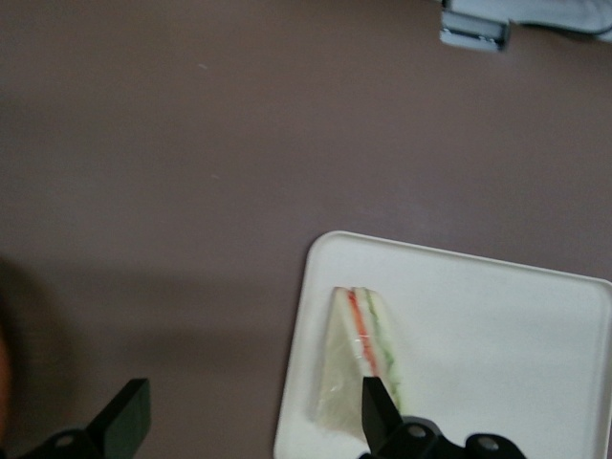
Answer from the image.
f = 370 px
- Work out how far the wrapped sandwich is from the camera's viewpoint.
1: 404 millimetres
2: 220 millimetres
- 1: 404 millimetres
